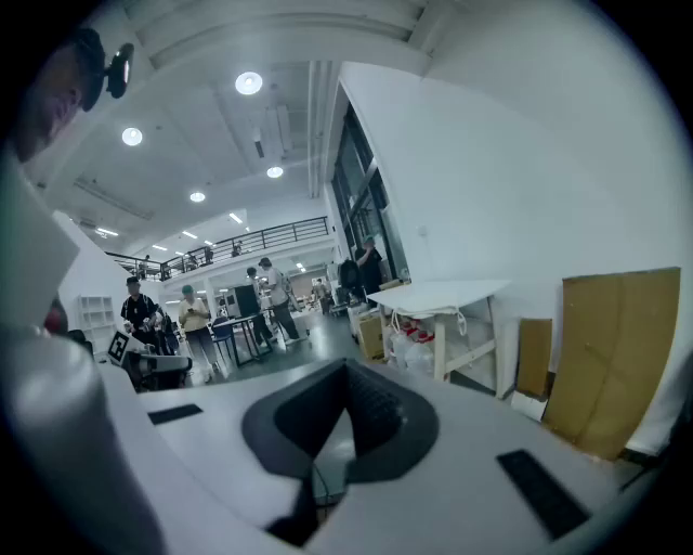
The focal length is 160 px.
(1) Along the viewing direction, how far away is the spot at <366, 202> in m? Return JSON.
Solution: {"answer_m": 3.6}
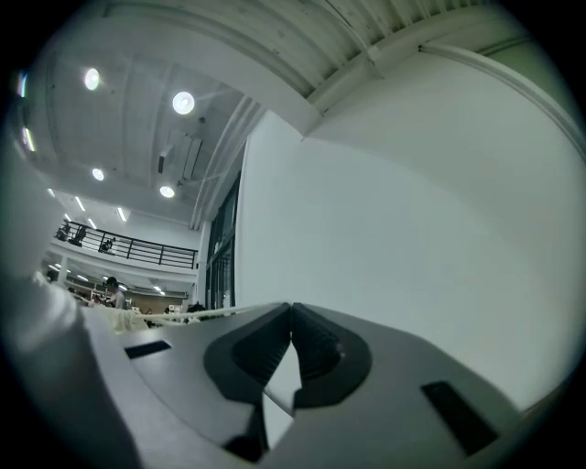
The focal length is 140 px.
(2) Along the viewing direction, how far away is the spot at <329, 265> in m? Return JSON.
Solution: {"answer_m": 0.6}
